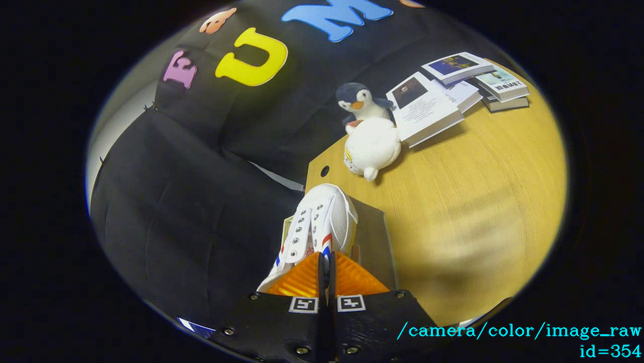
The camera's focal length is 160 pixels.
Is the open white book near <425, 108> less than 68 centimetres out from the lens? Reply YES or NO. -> YES.
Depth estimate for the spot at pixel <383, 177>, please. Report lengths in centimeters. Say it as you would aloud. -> Forty-four centimetres.
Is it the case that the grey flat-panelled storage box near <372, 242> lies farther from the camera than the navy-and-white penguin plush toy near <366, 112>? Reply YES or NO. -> NO.
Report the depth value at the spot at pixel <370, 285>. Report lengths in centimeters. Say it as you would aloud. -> Nine centimetres.
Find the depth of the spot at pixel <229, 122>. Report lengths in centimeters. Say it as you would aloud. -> Seventy-five centimetres.
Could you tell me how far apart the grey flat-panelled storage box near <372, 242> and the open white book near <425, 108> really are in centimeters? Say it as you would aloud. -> Thirty-seven centimetres.
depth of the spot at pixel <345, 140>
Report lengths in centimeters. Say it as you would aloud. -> Seventy-one centimetres.
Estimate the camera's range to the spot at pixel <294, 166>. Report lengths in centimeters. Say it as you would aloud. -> One hundred four centimetres.
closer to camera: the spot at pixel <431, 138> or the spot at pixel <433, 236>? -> The spot at pixel <433, 236>.
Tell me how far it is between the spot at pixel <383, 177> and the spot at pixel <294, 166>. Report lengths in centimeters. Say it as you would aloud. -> Seventy-one centimetres.
